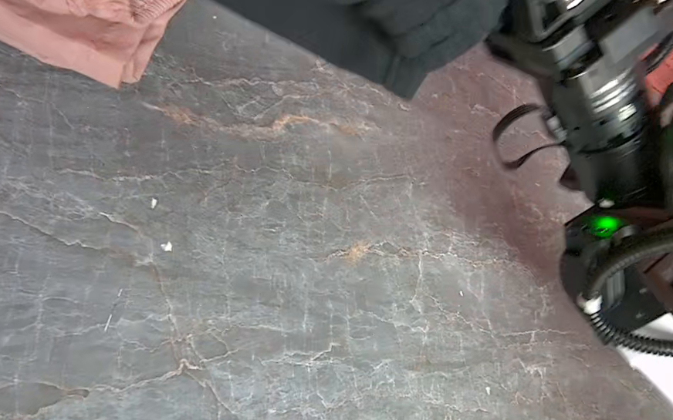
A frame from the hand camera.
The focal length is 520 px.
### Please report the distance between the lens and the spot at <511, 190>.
Maybe 51.8 centimetres.

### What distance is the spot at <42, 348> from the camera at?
I'd estimate 30.8 centimetres.

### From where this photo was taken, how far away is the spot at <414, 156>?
The spot at <414, 156> sits about 47.1 centimetres away.

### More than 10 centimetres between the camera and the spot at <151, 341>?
Yes.

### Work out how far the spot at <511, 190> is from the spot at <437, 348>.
Around 17.9 centimetres, point to point.

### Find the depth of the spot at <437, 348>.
About 43.0 centimetres.

